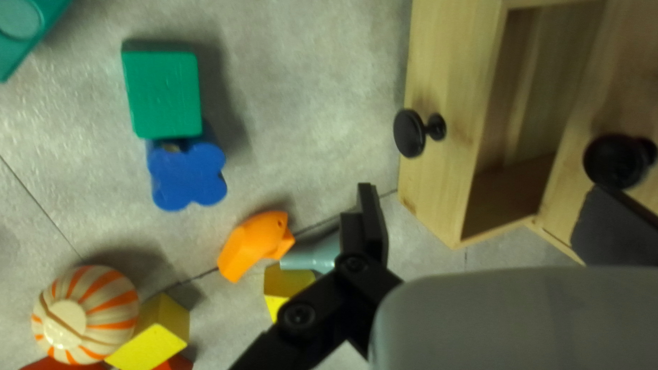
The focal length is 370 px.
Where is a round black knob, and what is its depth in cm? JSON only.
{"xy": [410, 130], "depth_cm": 21.9}
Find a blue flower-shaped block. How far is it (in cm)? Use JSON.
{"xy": [186, 161], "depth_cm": 18.3}
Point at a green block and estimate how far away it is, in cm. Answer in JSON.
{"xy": [161, 70], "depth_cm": 16.6}
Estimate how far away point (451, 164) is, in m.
0.228
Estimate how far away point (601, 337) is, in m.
0.066
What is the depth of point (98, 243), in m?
0.226
